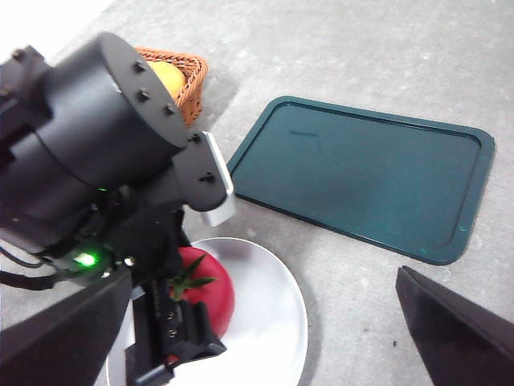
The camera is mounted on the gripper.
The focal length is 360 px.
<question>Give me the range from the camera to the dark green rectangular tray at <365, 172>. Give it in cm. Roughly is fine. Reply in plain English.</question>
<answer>The dark green rectangular tray at <365, 172> sits 39 centimeters from the camera.</answer>
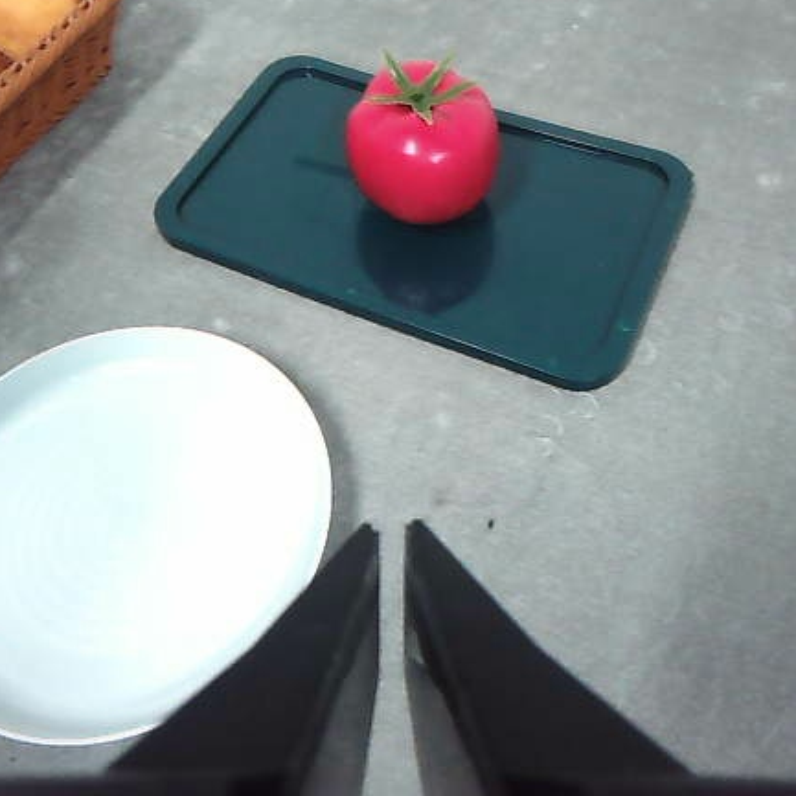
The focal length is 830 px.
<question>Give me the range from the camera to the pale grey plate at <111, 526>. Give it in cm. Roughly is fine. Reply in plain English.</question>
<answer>The pale grey plate at <111, 526> sits 36 centimeters from the camera.</answer>
